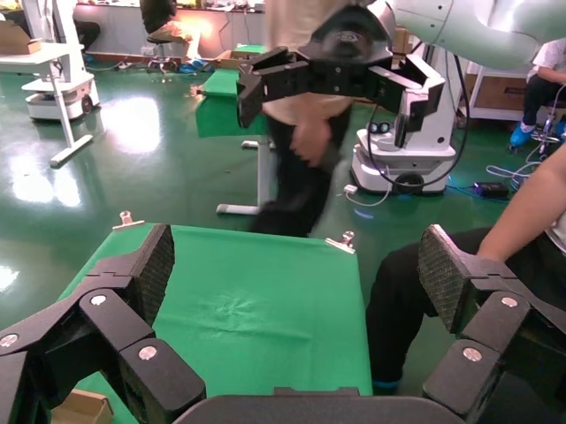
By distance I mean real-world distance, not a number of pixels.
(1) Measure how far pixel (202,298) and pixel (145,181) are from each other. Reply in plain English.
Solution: Around 1.94 m.
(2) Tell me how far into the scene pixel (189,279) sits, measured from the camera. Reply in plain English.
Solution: 0.79 m or so.
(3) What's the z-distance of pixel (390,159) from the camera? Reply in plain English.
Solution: Approximately 2.30 m.
